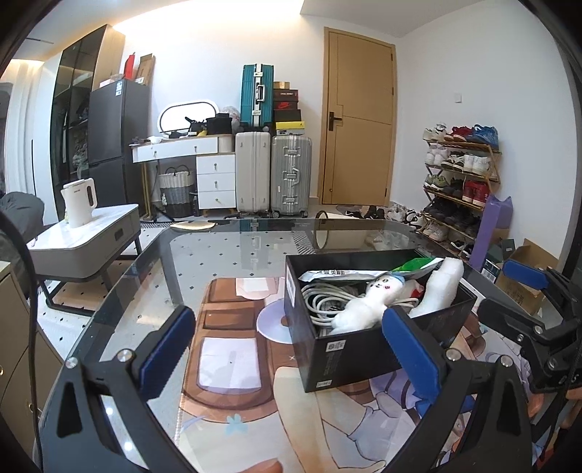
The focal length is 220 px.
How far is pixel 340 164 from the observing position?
235.0cm

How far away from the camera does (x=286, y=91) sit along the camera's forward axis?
171.7 cm

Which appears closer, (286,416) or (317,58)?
(286,416)

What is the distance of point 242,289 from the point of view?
295 millimetres

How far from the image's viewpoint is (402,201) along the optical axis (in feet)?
7.60

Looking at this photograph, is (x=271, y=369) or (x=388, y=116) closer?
(x=271, y=369)

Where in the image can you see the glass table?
[225,254]

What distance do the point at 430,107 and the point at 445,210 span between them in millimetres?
1096

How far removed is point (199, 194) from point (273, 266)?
67.35 inches

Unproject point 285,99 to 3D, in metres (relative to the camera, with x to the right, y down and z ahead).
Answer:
(-0.042, -1.287, 1.732)

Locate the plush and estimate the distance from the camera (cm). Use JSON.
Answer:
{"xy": [367, 305], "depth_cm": 15.6}

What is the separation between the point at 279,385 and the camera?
0.17m

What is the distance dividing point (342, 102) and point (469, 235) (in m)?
1.84

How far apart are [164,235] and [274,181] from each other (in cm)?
149.4

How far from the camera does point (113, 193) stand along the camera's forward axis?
161.0cm

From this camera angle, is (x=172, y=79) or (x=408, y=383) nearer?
(x=408, y=383)

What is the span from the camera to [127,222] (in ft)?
3.04

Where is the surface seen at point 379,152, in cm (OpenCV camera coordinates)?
(105.0, -105.3, 233.7)

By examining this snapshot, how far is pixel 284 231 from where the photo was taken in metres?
0.55
